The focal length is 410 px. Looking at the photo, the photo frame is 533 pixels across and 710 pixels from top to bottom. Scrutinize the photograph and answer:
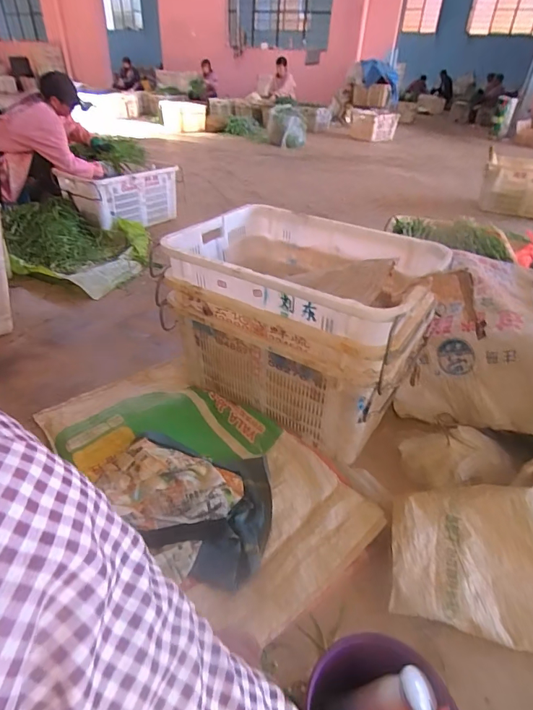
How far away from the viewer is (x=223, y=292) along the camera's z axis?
3.433 feet

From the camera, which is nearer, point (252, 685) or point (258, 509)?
point (252, 685)

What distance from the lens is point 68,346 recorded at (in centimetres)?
155.2

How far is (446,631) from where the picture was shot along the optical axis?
0.84 metres

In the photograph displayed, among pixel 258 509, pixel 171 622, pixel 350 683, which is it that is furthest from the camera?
pixel 258 509

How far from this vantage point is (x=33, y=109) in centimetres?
207.1

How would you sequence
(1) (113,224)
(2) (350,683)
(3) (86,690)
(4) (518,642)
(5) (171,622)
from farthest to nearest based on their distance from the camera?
(1) (113,224)
(4) (518,642)
(2) (350,683)
(5) (171,622)
(3) (86,690)

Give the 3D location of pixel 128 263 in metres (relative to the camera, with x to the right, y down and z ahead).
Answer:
(-0.726, -0.484, 2.151)

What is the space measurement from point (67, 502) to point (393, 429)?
120.6 cm

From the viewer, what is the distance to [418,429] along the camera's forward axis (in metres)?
1.23

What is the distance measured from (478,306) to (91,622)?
132.0 centimetres

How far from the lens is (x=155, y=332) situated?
1737 mm

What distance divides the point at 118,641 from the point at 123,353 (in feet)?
4.85

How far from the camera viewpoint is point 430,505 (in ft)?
3.18

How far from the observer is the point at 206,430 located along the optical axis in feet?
4.02

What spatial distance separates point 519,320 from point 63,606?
1.31 m

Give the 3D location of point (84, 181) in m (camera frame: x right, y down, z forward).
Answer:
(-1.013, -0.963, 2.256)

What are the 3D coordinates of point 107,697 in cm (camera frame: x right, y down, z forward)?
(-6.1, 13.1, 15.9)

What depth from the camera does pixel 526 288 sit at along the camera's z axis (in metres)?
1.31

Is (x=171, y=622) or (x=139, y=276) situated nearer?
(x=171, y=622)

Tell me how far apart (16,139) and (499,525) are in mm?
2684

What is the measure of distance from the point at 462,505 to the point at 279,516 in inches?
16.63

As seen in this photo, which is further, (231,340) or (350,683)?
(231,340)
